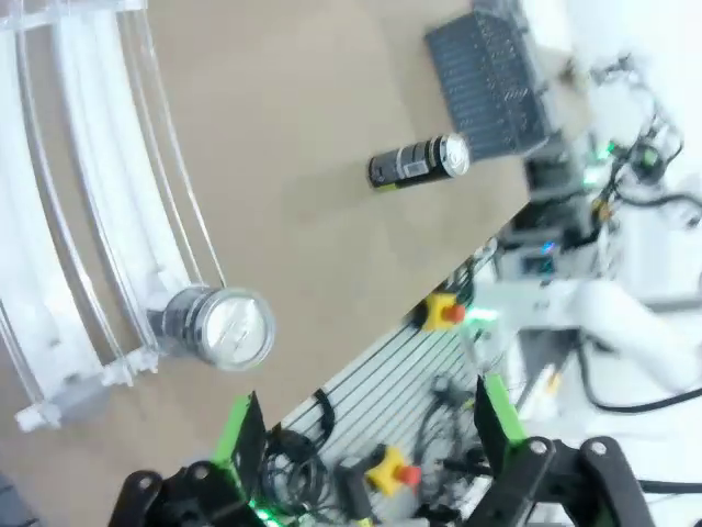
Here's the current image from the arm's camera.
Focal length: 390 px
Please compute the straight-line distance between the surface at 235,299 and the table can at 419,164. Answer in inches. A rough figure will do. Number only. 13
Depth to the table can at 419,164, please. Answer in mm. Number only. 496
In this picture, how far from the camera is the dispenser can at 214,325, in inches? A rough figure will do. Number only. 10
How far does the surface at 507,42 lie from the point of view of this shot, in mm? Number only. 761
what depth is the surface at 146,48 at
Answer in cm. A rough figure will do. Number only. 33
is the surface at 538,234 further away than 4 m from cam No.
